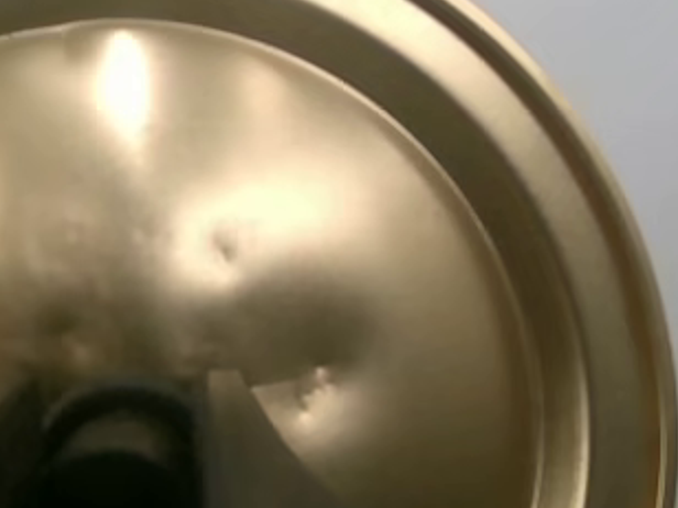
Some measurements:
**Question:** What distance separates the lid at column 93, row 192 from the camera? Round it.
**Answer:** 15 cm

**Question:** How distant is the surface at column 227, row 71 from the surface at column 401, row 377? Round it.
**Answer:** 7 cm

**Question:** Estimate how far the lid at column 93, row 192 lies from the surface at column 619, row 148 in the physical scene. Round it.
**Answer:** 40 cm

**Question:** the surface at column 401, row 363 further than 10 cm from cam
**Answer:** yes

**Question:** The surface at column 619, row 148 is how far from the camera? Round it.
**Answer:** 50 cm

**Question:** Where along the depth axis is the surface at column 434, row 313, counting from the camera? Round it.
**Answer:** 16 cm

